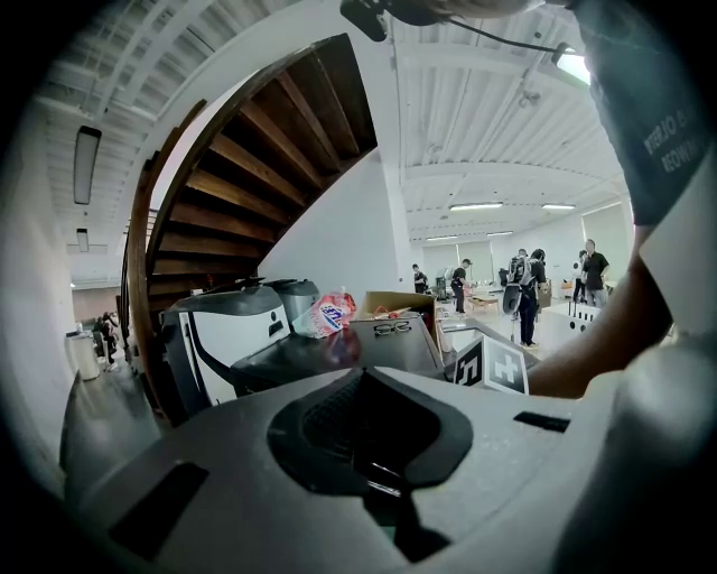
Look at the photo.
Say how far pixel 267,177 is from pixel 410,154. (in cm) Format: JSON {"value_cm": 179.0}
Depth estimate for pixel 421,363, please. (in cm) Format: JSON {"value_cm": 37.5}
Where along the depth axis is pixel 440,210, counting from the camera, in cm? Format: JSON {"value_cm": 355.9}
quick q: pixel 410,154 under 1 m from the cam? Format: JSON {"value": false}
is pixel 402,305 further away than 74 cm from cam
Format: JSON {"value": true}
